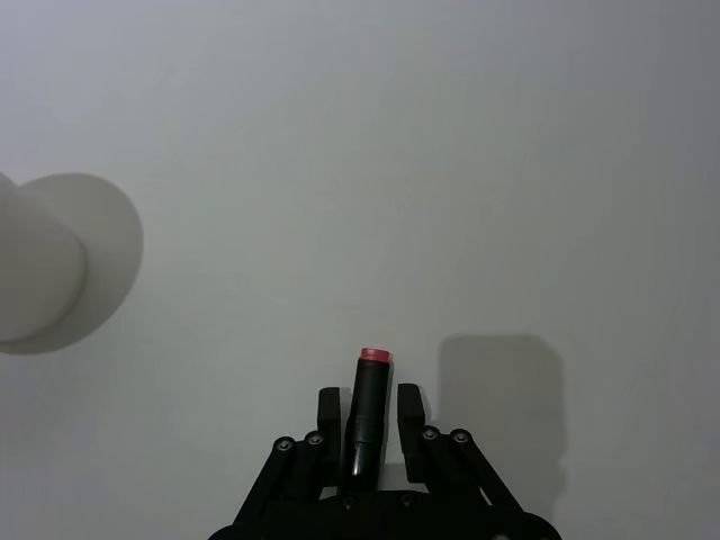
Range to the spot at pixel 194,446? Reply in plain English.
20.3 cm, roughly.

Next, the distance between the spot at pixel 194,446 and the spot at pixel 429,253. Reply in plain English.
It's about 14.4 cm.

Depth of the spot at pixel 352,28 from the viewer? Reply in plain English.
Maybe 26.3 cm.

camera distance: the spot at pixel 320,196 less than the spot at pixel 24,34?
Yes.

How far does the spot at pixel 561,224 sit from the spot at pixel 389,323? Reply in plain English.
I'd say 10.2 cm.

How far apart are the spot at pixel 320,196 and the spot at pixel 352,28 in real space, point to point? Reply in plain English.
approx 11.1 cm

